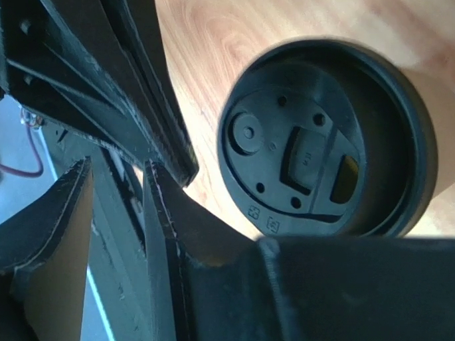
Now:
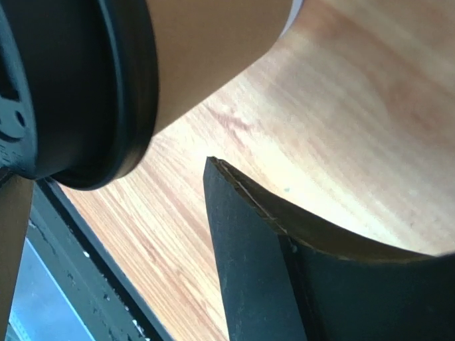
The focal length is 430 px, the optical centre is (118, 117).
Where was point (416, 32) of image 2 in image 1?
out of view
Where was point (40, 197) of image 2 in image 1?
[119, 208]
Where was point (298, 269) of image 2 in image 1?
on the gripper
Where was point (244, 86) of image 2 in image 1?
hidden
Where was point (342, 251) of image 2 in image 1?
on the gripper
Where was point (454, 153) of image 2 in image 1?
out of view
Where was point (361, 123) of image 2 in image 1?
out of view
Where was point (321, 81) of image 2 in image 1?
out of view
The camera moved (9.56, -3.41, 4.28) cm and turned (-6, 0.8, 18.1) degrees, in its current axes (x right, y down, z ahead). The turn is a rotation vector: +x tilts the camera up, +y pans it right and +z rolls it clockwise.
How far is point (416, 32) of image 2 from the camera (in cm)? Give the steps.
In image 1: out of view, so can't triangulate
Depth by eye ≈ 12.4 cm
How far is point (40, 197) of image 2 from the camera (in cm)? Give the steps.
In image 1: (119, 208)
Lens distortion: small
Without the rotation = (119, 208) rotated by (6, -0.8, -18.1) degrees = (134, 159)
Disparity in x = 134 − 40 = 94 px
Pixels from centre = 134 − 118 = 16 px
Depth = (focal length × move right − pixels from centre × move ahead) / disparity = (430 × 9.56 − 16 × 4.28) / 94 = (4110.8 − 68.48) / 94 = 4042.32 / 94 = 43.0 cm
